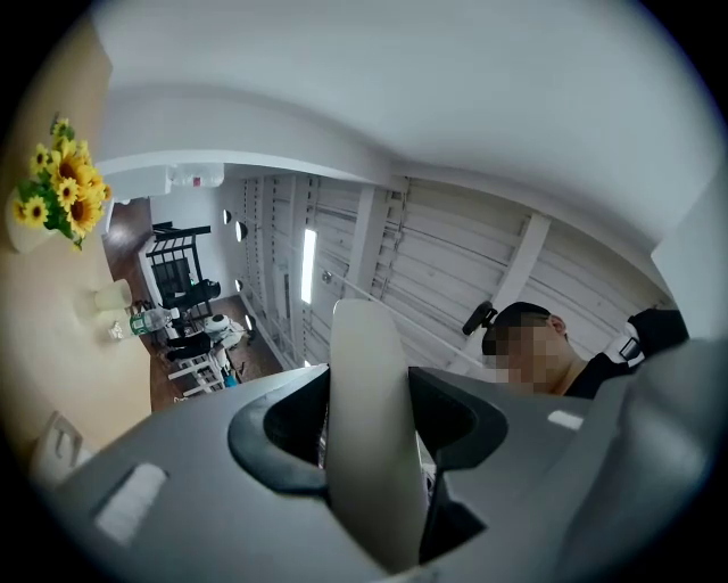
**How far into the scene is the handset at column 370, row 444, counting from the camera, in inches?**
2.5 inches

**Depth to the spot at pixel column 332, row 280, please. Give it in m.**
3.196 metres

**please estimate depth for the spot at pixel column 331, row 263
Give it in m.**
3.134 metres

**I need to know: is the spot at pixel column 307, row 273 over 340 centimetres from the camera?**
no

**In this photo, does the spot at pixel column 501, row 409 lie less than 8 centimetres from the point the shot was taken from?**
yes

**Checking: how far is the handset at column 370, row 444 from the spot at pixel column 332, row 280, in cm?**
319.9 centimetres

